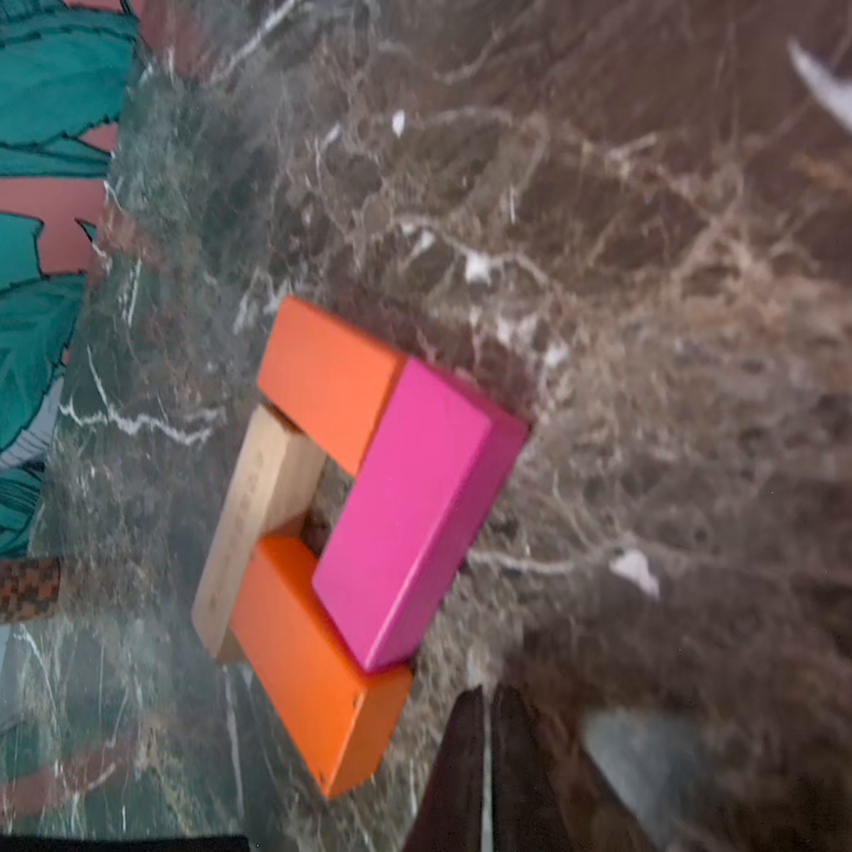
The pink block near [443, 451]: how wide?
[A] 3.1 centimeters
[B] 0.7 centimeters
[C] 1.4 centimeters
A
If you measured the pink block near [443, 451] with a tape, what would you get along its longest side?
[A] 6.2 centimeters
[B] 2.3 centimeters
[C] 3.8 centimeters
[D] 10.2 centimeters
A
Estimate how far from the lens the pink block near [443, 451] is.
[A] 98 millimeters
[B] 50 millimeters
A
